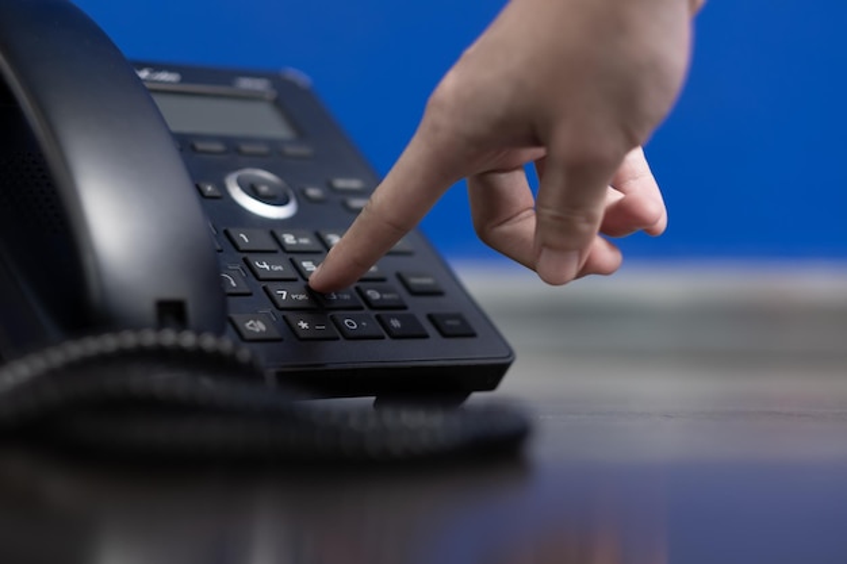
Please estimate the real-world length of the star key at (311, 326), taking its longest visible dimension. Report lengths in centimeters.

1.6 centimeters

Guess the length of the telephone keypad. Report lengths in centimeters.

7.7 centimeters

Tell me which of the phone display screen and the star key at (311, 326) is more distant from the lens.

the phone display screen

